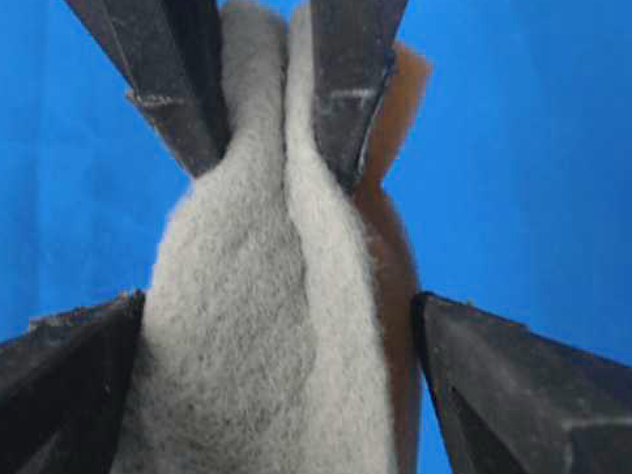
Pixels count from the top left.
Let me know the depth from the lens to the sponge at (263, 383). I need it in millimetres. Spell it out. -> One hundred fifty-five millimetres
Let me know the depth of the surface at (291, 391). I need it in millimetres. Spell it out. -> One hundred fifty-six millimetres
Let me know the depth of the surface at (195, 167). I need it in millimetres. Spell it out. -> One hundred fifty-six millimetres
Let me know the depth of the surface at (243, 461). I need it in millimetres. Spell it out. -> One hundred fifty-three millimetres
